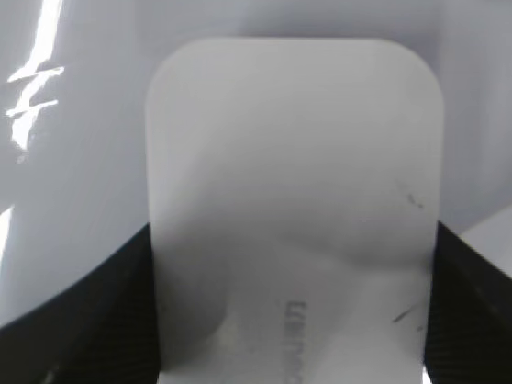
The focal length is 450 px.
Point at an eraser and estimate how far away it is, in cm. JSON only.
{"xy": [294, 201], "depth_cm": 9.3}
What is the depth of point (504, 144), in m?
0.117
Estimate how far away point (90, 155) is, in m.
0.130
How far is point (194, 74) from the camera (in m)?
0.089
